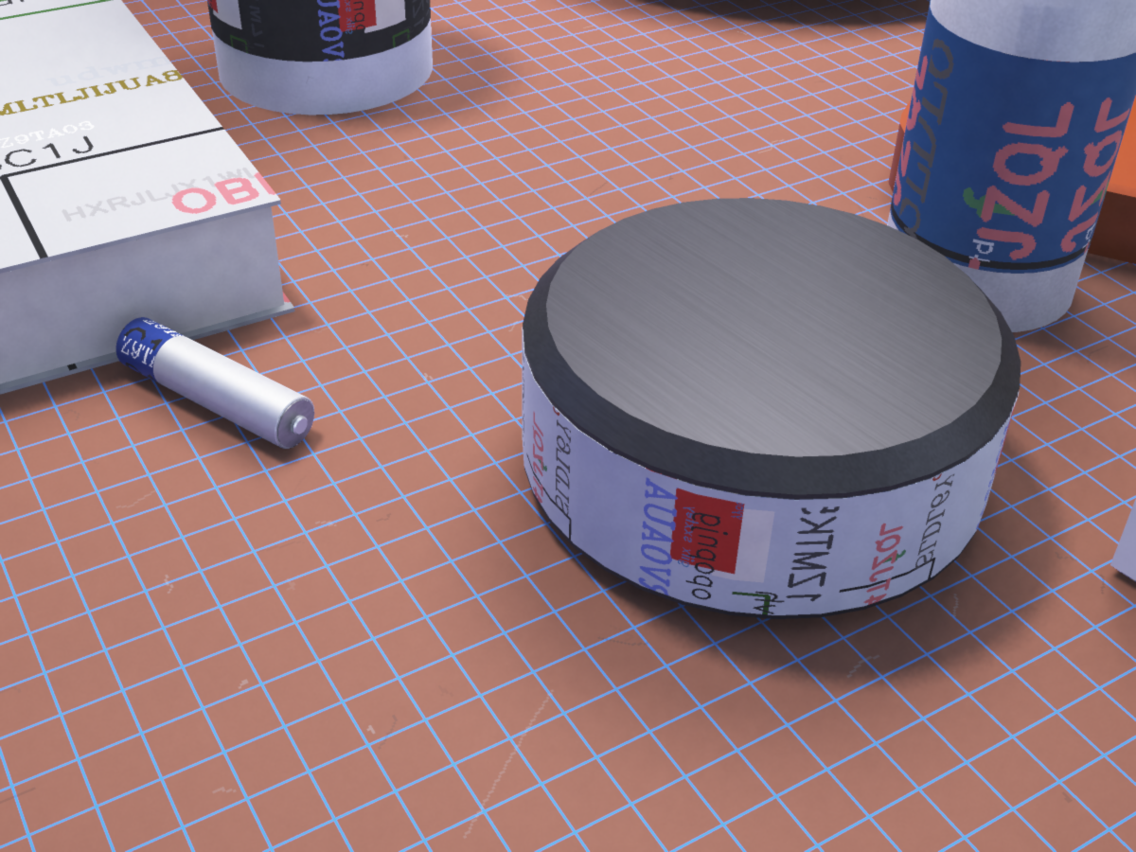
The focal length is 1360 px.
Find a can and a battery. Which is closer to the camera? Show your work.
Can: pixel (764, 405), depth ~ 21.2 cm
Battery: pixel (216, 382), depth ~ 25.5 cm
Comparison: 21.2 < 25.5
Answer: can
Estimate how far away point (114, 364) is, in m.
0.27
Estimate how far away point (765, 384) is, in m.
0.22
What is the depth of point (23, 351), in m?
0.27
